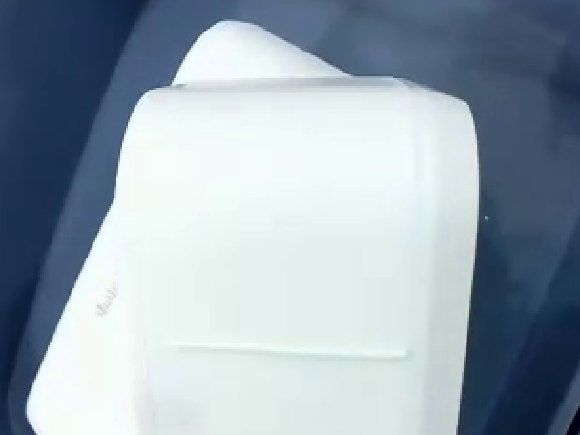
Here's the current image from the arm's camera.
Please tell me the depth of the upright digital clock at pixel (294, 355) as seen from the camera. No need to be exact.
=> I'd say 9 centimetres.
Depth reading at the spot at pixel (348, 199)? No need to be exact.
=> The spot at pixel (348, 199) sits about 8 centimetres away.
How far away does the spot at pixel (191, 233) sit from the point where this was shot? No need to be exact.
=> That's 8 centimetres.
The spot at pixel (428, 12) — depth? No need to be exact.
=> It's 25 centimetres away.
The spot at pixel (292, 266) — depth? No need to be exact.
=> Depth: 8 centimetres.
